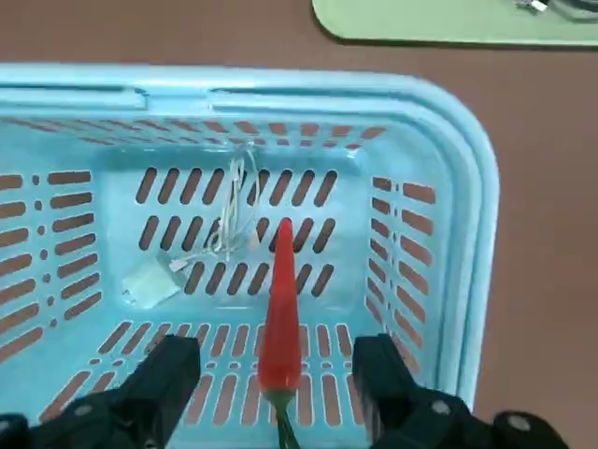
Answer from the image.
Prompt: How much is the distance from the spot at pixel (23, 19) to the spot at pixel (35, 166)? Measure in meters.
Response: 0.160 metres.

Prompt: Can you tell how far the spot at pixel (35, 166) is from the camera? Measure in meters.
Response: 0.264 metres.

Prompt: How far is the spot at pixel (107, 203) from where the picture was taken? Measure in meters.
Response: 0.350 metres.

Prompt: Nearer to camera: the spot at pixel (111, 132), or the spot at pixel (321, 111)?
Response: The spot at pixel (321, 111).

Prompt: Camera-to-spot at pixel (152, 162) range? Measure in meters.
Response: 0.347 metres.

